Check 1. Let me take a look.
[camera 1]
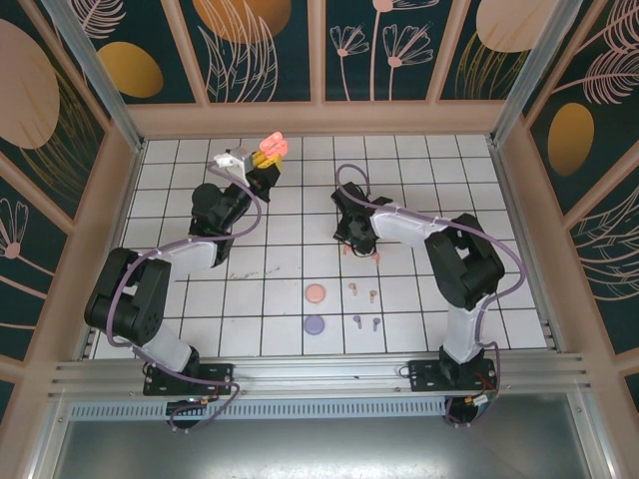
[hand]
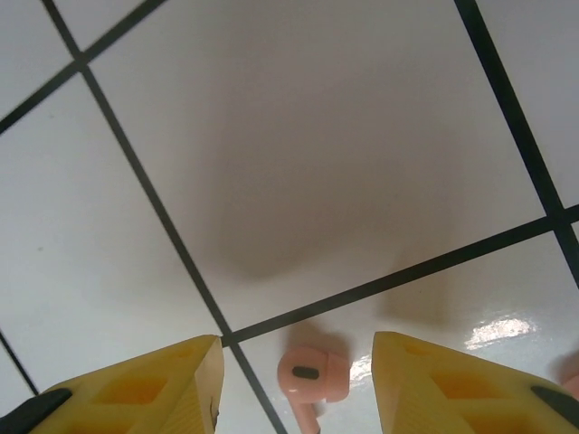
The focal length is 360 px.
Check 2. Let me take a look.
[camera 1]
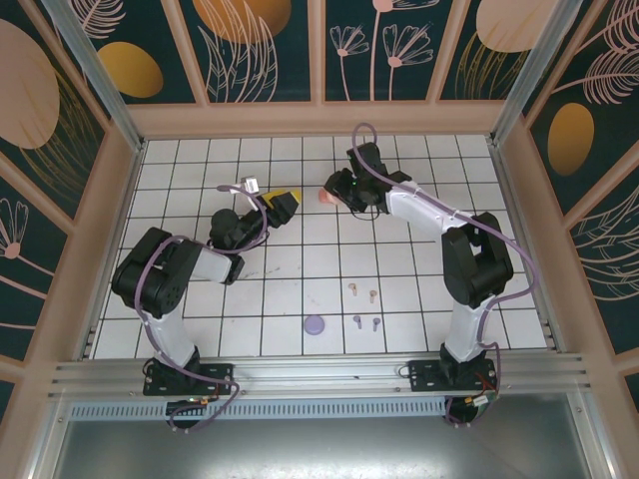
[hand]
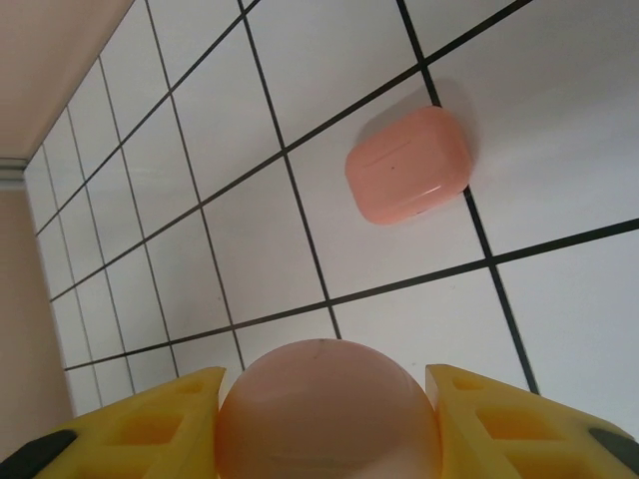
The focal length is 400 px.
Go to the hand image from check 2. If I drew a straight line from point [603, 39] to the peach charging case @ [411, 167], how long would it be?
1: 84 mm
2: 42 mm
1: 84 mm
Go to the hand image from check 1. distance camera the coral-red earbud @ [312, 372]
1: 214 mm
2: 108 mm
2: 108 mm
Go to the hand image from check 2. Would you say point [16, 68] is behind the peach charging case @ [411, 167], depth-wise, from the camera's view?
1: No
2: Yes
2: Yes
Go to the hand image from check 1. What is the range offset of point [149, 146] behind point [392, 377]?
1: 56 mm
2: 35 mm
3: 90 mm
2: 35 mm
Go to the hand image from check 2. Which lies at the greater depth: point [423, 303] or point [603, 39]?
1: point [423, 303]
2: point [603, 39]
1: point [423, 303]
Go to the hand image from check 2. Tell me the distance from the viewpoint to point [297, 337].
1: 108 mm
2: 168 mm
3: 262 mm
3: 262 mm
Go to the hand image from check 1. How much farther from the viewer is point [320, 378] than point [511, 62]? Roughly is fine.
24 mm
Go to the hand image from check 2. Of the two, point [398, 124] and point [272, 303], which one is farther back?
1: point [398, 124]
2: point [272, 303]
2: point [272, 303]
